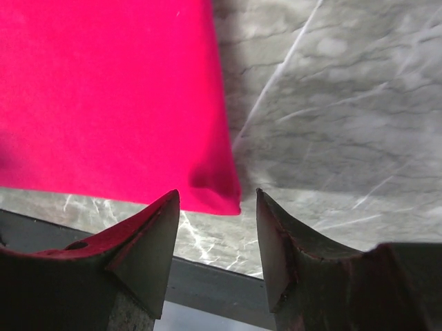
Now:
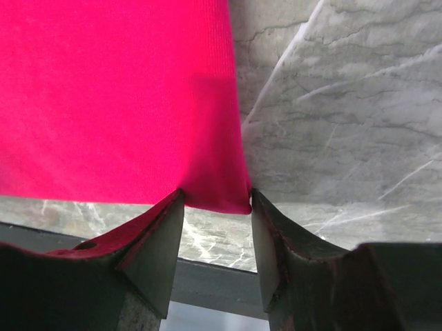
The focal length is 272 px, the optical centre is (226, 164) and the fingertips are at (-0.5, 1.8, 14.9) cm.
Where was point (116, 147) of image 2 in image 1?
[129, 151]
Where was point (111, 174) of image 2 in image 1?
[125, 174]
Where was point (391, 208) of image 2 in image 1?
[365, 217]
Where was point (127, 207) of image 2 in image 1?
[138, 206]
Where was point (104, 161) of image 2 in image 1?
[119, 162]
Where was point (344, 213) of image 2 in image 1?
[325, 220]
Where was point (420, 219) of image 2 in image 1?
[391, 229]
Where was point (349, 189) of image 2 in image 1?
[327, 198]
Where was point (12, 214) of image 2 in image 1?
[38, 209]
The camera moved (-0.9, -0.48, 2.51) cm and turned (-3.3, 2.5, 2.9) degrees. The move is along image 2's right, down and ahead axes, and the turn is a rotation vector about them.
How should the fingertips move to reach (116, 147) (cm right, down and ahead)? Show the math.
Match in image 1: (129, 151)
Lens distortion: small
Without the rotation = (129, 151) rotated by (3.3, -2.5, -2.9) degrees = (114, 140)
Parallax in y = 140 - 147 = -7 px, too small to triangulate
Depth ≈ 13.7 cm
Right of the camera = (x - centre x) * depth / focal length = (116 - 226) * 13.7 / 272 = -5.5 cm
Down from the camera = (y - centre y) * depth / focal length = (147 - 164) * 13.7 / 272 = -0.9 cm
Offset = (right, down, depth) - fingertips = (-5.5, -0.9, 13.7) - (-0.5, 1.8, 14.9) = (-5.0, -2.7, -1.2) cm
Between the fingers? no
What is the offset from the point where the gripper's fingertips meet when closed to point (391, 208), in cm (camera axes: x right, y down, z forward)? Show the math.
Match in image 1: (365, 217)
Lens distortion: small
Without the rotation = (365, 217) rotated by (3.3, -2.5, -2.9) degrees = (351, 193)
Parallax in x = 351 - 391 = -40 px
Pixels from centre = 351 - 226 = 125 px
Depth = (focal length * move right - pixels from centre * move ahead) / parallax = (272 * (-0.9) - 125 * 2.51) / (-40) = (-244.8 - 313.75) / (-40) = -558.55 / (-40) = 14.0 cm
Right of the camera = (x - centre x) * depth / focal length = (391 - 226) * 14.0 / 272 = 8.5 cm
Down from the camera = (y - centre y) * depth / focal length = (208 - 164) * 14.0 / 272 = 2.3 cm
Offset = (right, down, depth) - fingertips = (8.5, 2.3, 14.0) - (-0.5, 1.8, 14.9) = (9.0, 0.5, -0.9) cm
Between the fingers? no
